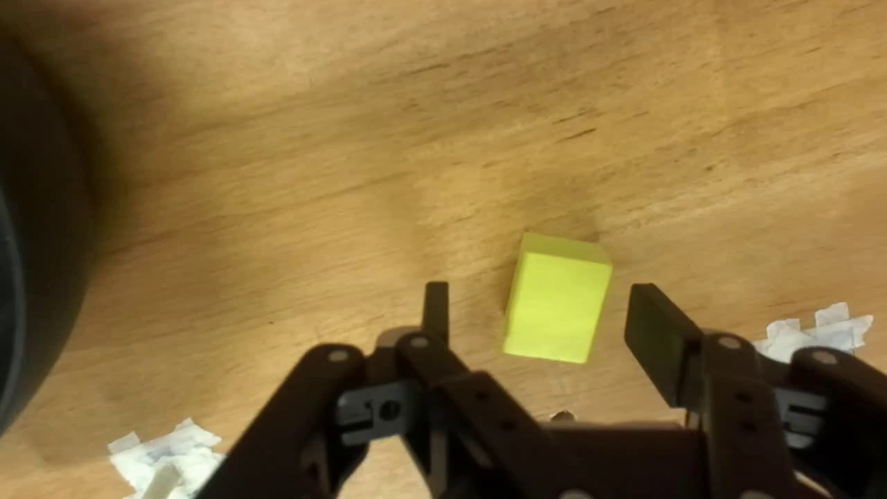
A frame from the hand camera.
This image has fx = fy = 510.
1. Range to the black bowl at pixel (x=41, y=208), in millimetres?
About 117 millimetres
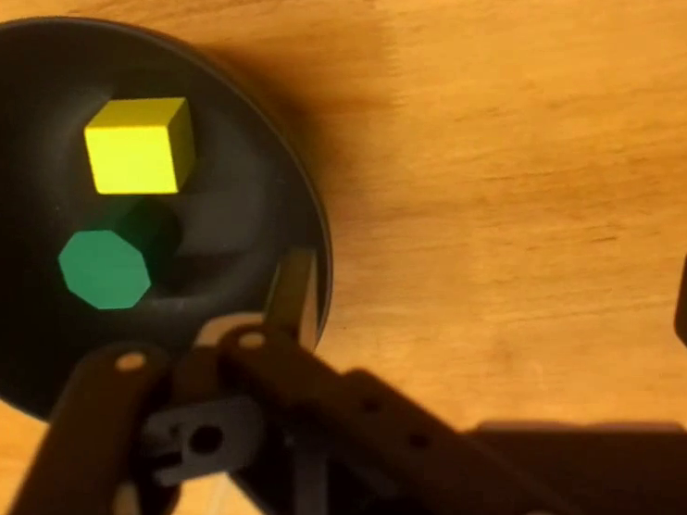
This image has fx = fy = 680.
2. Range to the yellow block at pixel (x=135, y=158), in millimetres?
About 269 millimetres
